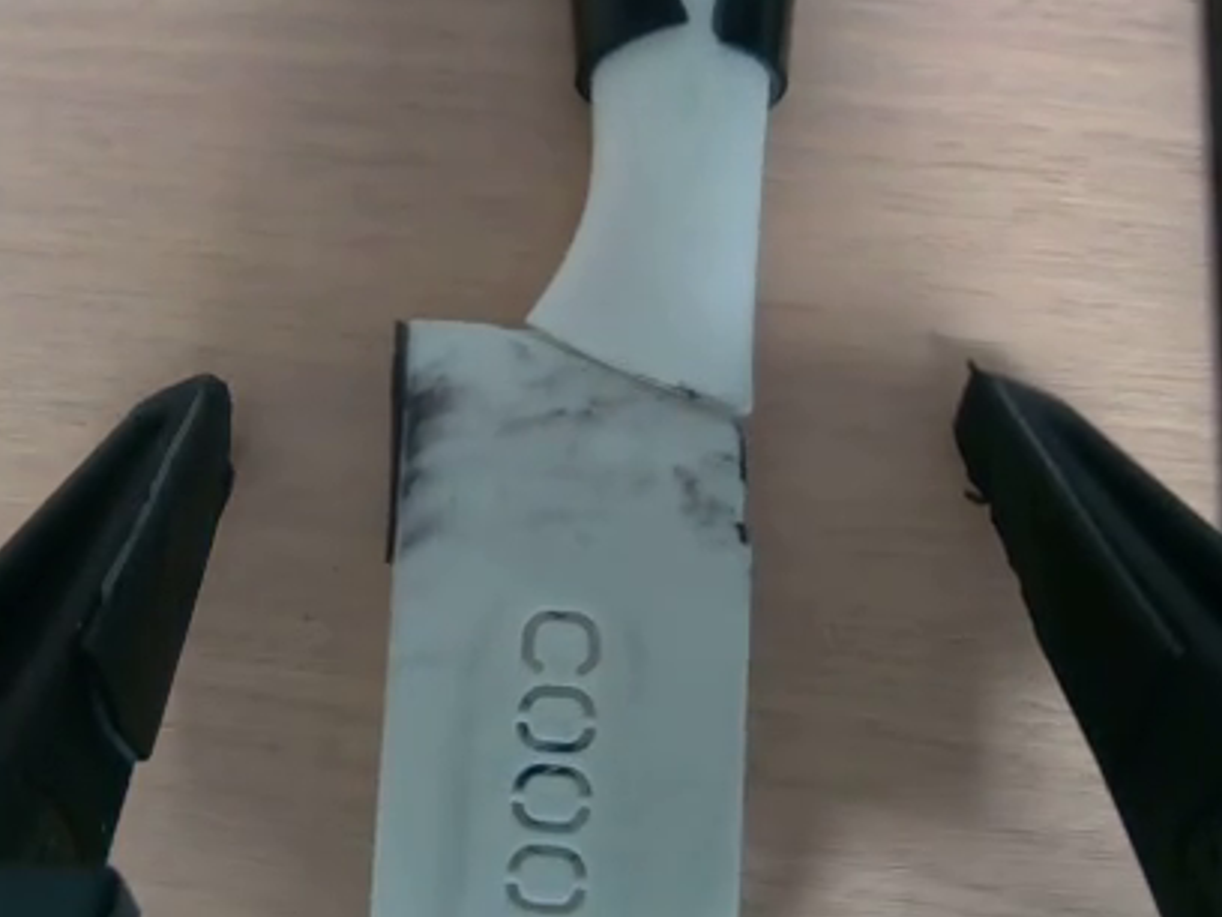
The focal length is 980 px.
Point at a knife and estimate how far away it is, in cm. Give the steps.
Location: (579, 597)
Opposite edges: (394, 409), (747, 430)
Apparent size = √((747 - 394)² + (430 - 409)²) = 354 px
Actual size ≈ 4.2 cm
Distance = focal length × actual size / apparent size = 980 × 4.2 / 354 = 11.6 cm
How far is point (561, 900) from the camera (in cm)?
10.3
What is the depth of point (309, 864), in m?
0.121
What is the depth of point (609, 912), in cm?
10.3
